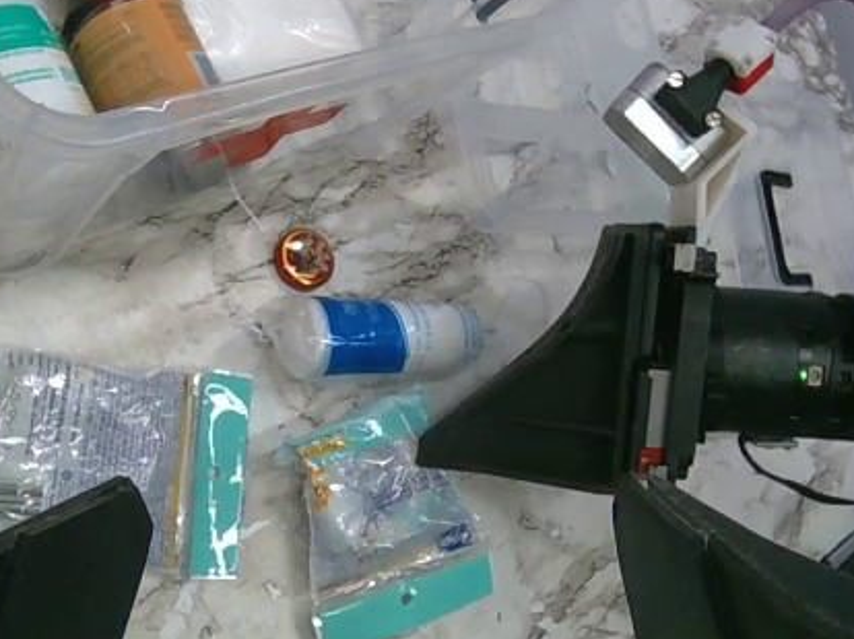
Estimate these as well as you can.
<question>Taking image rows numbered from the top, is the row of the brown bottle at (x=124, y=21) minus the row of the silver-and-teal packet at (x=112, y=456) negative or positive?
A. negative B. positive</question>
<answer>A</answer>
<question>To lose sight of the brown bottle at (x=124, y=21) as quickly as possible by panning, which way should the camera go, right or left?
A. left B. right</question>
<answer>B</answer>
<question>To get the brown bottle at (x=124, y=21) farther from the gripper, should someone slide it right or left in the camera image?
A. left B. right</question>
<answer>A</answer>
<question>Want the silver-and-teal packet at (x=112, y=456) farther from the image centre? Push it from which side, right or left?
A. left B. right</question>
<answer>B</answer>
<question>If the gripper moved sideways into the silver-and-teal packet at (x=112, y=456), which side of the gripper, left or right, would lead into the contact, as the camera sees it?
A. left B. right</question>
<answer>A</answer>
